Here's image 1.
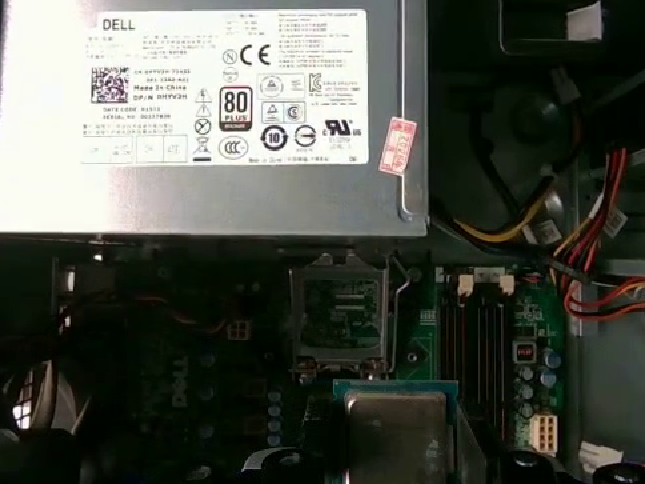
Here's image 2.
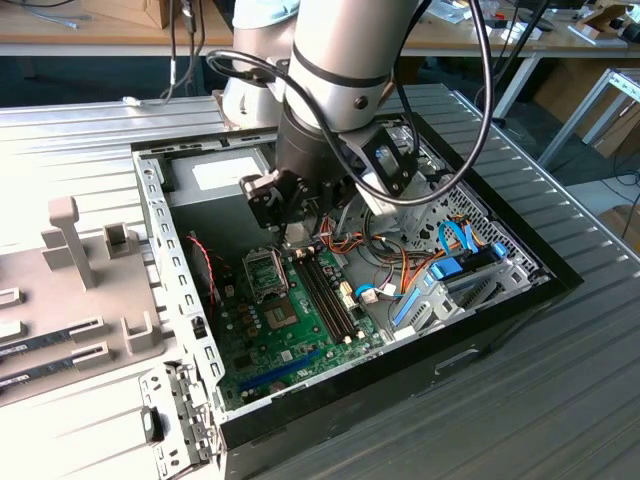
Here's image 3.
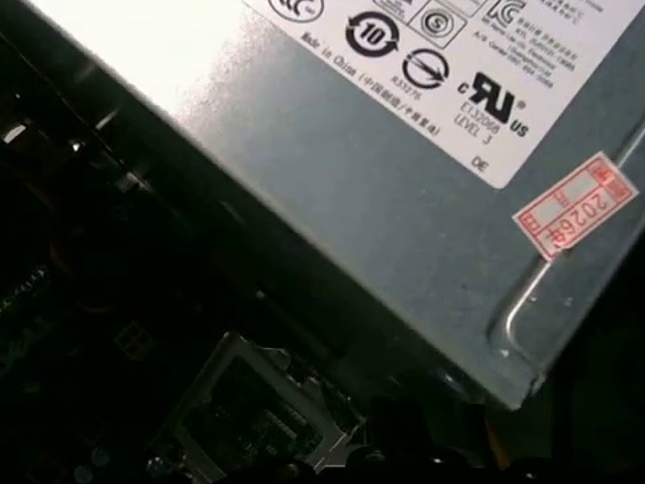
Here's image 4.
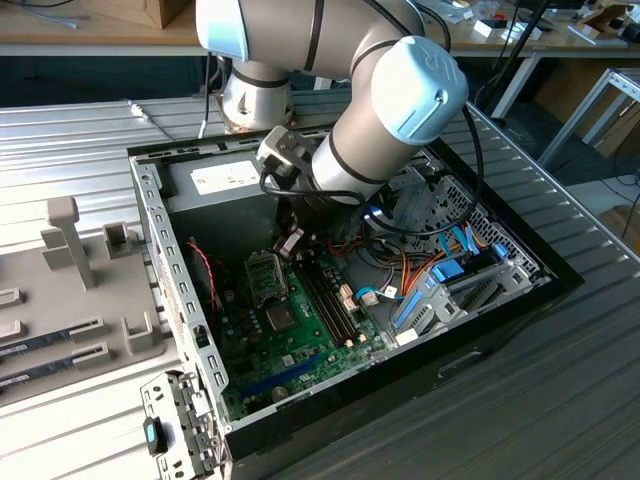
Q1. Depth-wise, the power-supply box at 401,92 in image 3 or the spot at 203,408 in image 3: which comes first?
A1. The power-supply box at 401,92 in image 3 sits closer.

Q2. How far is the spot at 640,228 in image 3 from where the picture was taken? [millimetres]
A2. 59 millimeters from the camera.

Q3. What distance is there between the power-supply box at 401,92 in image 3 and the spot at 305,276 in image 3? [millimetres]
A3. They're about 38 millimeters apart.

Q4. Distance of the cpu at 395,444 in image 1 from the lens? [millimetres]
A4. 155 millimeters from the camera.

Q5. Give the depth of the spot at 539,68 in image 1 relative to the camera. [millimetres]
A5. Close to 273 millimeters.

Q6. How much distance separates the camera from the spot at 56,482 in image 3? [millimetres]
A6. Its depth is about 183 millimeters.

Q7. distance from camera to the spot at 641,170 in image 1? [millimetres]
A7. I'd say 244 millimeters.

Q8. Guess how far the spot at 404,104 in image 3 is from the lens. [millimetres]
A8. It's about 64 millimeters away.

